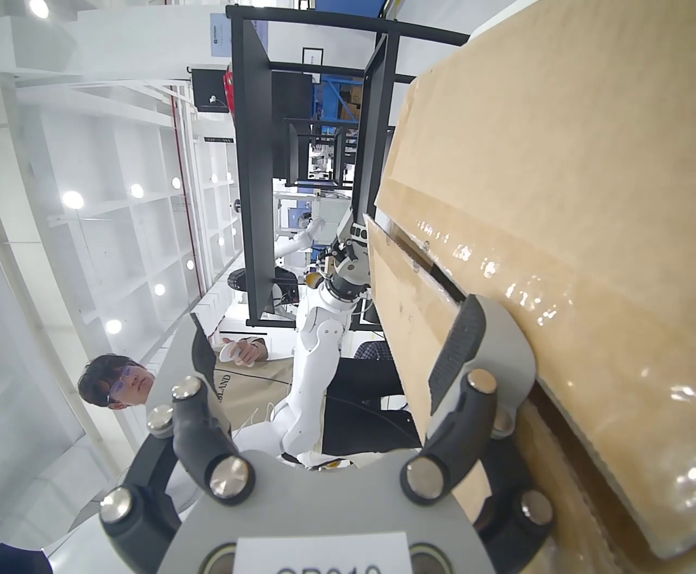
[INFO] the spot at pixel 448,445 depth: 6.4 cm
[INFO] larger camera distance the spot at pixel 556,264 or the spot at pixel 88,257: the spot at pixel 88,257
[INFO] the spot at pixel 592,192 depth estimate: 6.8 cm
